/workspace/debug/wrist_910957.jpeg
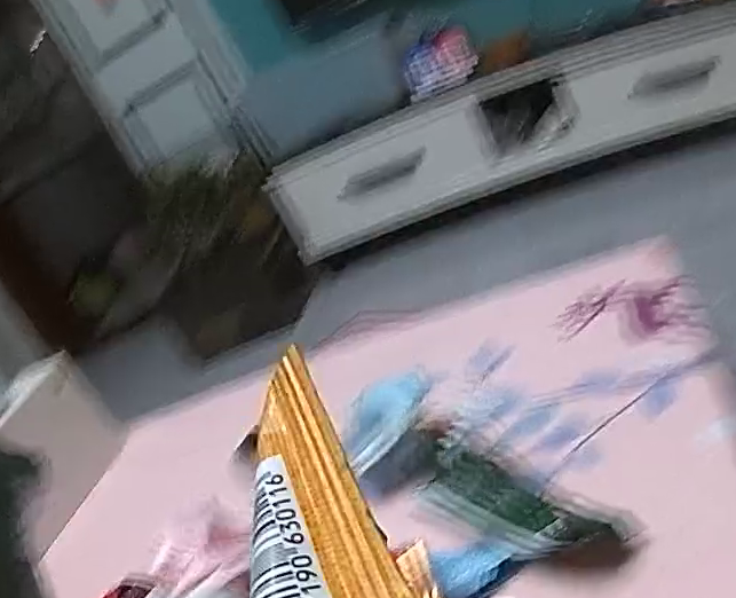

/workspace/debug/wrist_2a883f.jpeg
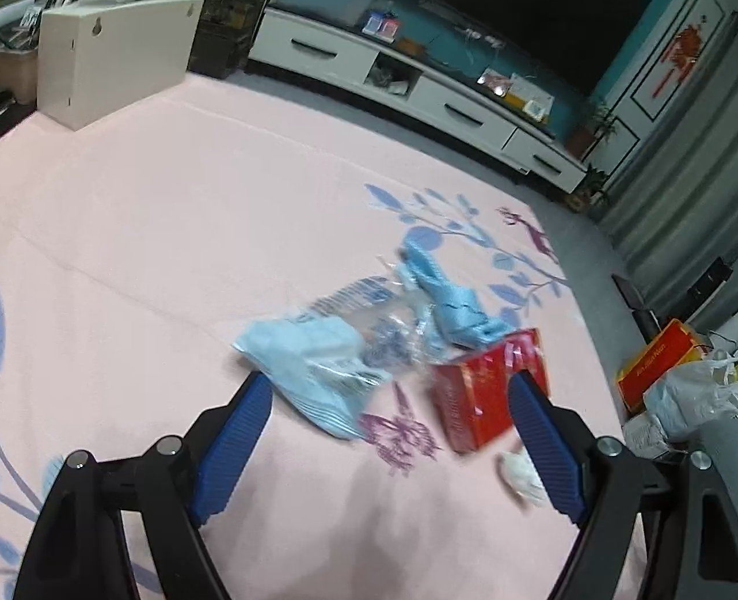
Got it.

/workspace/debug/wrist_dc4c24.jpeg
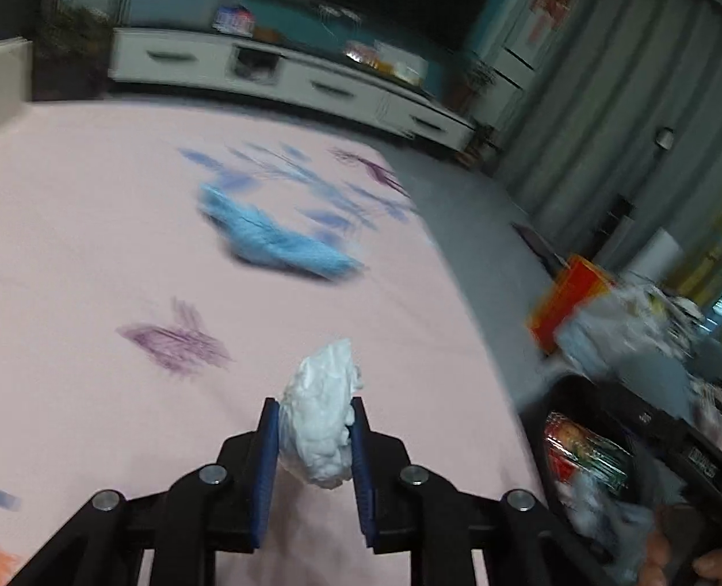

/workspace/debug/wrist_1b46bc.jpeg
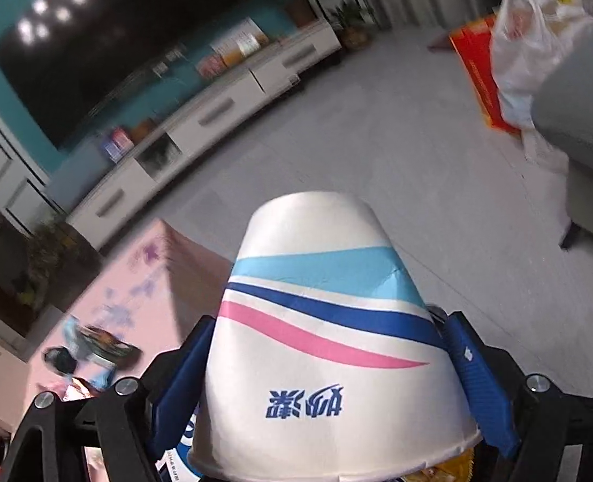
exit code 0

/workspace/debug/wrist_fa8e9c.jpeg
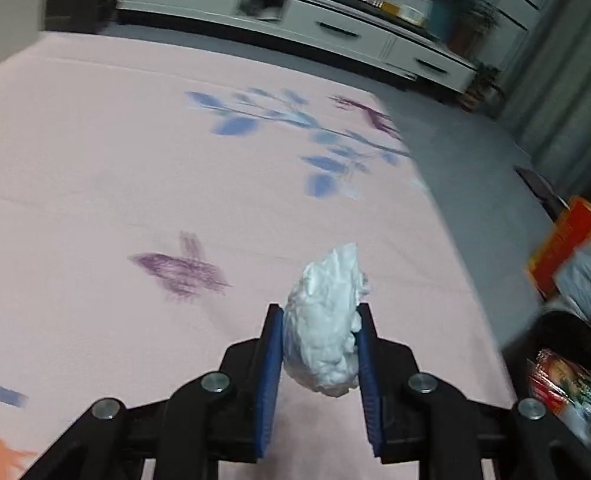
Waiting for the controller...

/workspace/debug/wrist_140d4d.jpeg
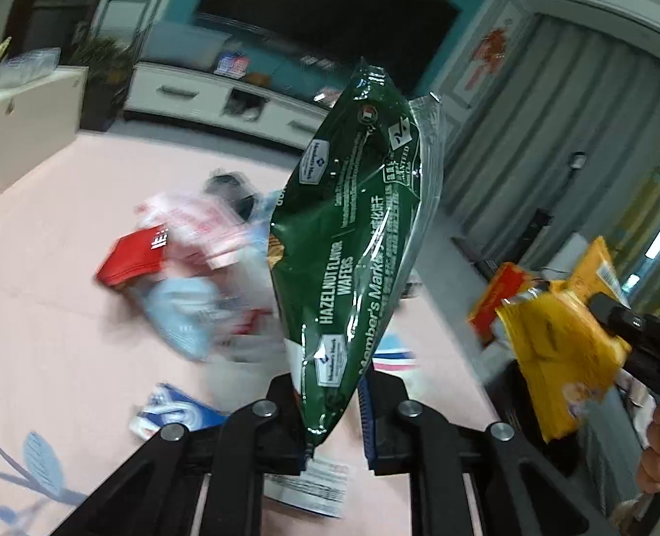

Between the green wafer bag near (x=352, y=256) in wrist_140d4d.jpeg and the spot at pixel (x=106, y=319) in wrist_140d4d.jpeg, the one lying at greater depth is the spot at pixel (x=106, y=319) in wrist_140d4d.jpeg.
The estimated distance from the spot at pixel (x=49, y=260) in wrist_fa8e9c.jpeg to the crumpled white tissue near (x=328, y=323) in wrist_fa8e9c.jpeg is 0.2 m.
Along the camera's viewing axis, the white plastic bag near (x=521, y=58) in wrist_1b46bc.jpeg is 0.5 m out.
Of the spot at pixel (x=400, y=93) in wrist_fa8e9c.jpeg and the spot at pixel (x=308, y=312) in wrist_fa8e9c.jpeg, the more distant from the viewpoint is the spot at pixel (x=400, y=93) in wrist_fa8e9c.jpeg.
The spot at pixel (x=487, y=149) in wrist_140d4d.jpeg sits 2.2 m from the camera.
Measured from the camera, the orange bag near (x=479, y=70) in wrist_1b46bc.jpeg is 0.7 m away.
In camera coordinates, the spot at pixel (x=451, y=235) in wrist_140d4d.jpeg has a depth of 2.2 m.
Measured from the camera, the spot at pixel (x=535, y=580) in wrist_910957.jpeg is 0.3 m away.
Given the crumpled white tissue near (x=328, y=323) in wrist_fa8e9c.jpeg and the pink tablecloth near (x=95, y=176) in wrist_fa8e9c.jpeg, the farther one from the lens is the pink tablecloth.
